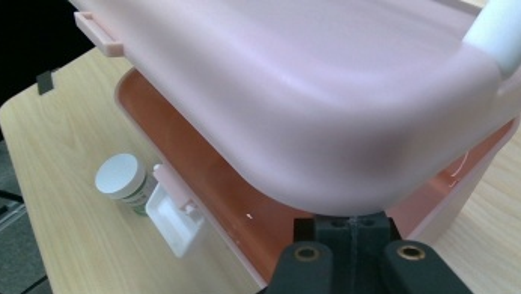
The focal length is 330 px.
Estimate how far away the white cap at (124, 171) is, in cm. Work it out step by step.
Physical size ≈ 3.7 cm
Opposite edges: (104, 192), (136, 160)
Apparent size = √((136 - 104)² + (192 - 160)²) = 45 px
Depth = focal length · physical size / apparent size = 330 · 3.7 / 45 = 27.1 cm
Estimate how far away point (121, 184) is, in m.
0.278
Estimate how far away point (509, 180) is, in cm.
27.6
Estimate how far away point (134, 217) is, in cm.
32.5
